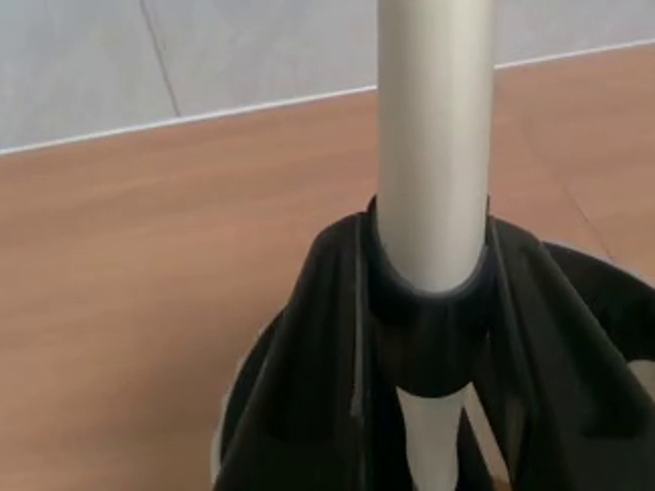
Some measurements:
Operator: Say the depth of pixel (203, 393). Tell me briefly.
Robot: The range from the camera to pixel (203, 393) is 41.7 cm.
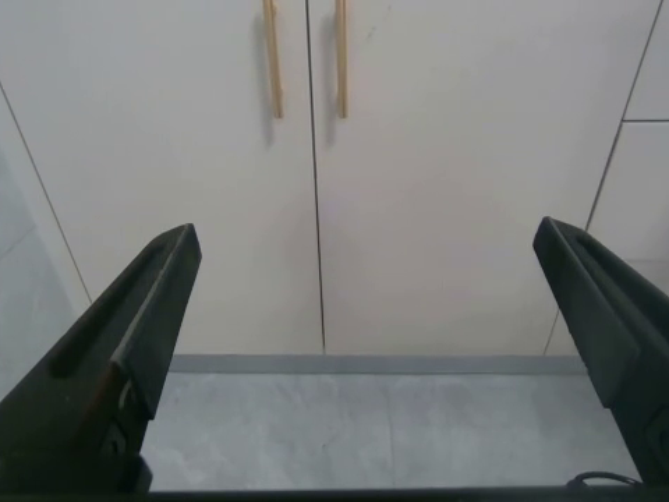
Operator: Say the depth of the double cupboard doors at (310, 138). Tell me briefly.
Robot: The range from the camera to the double cupboard doors at (310, 138) is 62.1 cm.
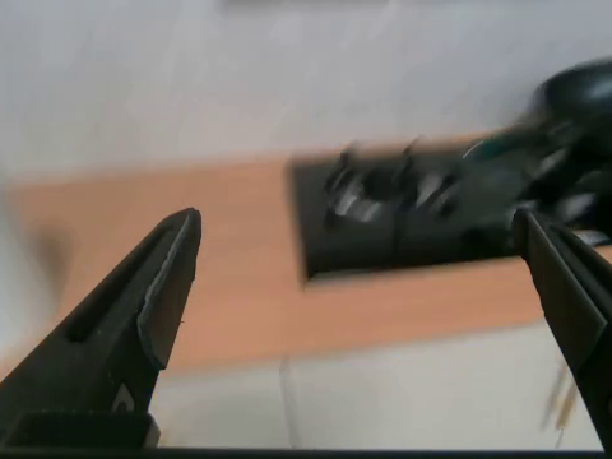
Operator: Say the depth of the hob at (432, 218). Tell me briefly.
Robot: The range from the camera to the hob at (432, 218) is 64.5 cm.
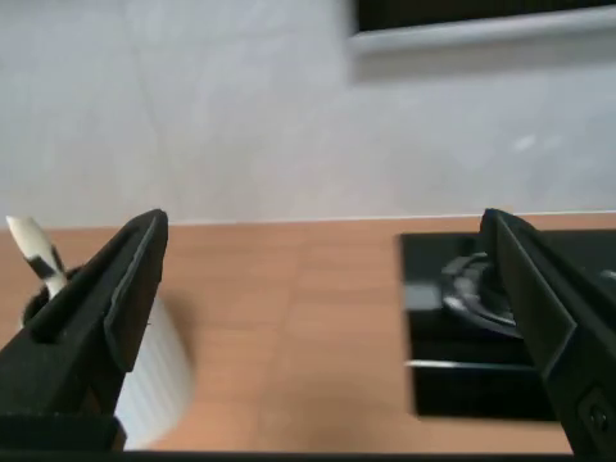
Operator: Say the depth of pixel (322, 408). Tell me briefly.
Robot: The range from the camera to pixel (322, 408) is 55.0 cm.
